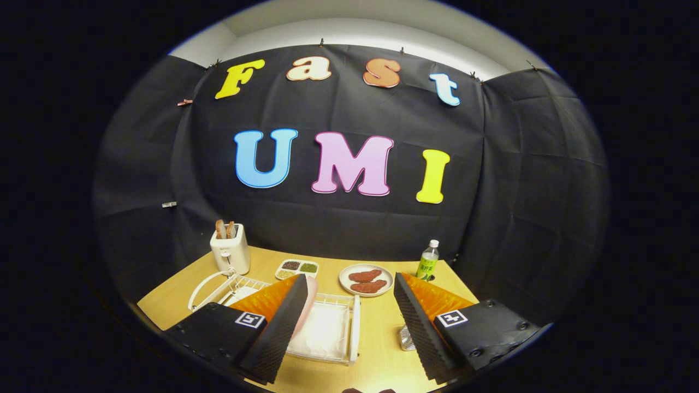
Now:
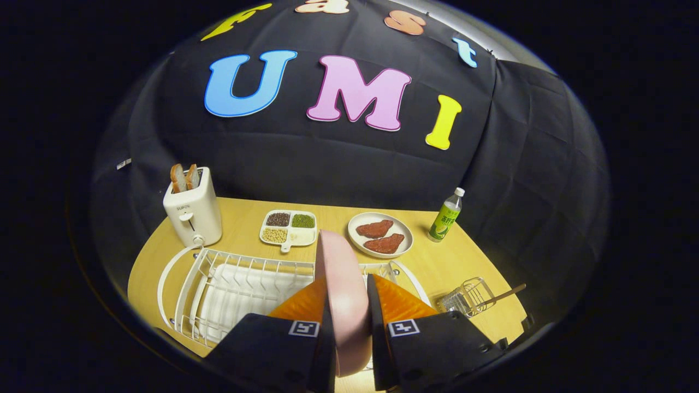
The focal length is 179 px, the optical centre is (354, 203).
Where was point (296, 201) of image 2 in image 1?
[308, 254]
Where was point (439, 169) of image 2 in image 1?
[435, 222]
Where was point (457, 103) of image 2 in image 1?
[444, 153]
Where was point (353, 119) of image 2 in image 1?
[347, 189]
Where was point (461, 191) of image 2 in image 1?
[434, 243]
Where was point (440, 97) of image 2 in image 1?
[425, 152]
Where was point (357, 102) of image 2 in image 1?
[349, 174]
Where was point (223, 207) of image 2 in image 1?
[252, 253]
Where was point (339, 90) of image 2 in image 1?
[334, 166]
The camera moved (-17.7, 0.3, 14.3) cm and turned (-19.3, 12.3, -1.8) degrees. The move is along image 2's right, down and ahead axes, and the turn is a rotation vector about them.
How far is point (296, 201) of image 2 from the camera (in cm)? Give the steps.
Same point in image 1: (308, 254)
Lens distortion: too large to triangulate
Depth ≈ 65.4 cm
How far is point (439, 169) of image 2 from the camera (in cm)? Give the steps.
Same point in image 1: (435, 222)
Lens distortion: too large to triangulate
Depth ≈ 78.1 cm
